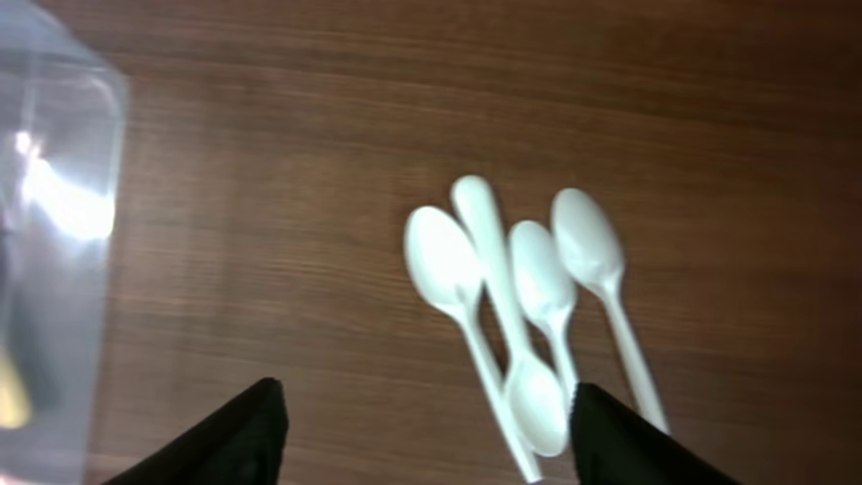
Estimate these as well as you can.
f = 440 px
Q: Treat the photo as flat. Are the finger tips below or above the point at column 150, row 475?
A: Above.
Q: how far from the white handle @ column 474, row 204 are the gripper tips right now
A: 16.6 centimetres.
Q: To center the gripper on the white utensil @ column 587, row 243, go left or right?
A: Right.
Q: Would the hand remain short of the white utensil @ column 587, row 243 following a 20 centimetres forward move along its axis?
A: No.
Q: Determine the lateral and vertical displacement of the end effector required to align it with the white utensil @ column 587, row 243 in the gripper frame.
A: Right 9.2 centimetres, then down 3.5 centimetres.
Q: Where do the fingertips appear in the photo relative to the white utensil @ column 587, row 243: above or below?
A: Below.
